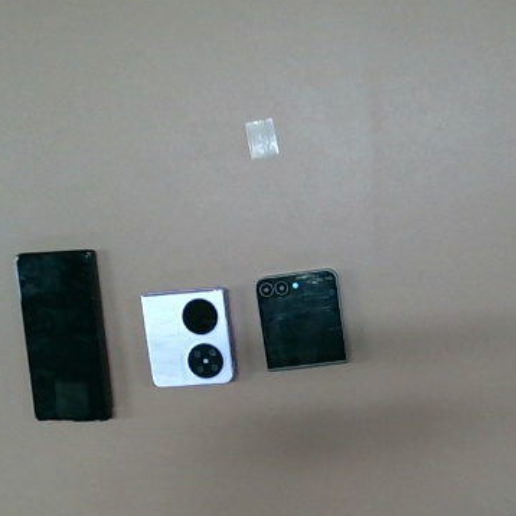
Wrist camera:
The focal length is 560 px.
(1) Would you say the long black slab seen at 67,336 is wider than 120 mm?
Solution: Nope.
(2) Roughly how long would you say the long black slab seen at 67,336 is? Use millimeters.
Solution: 155 mm end to end.
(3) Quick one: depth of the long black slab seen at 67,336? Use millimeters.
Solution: It's roughly 500 mm from the lens.
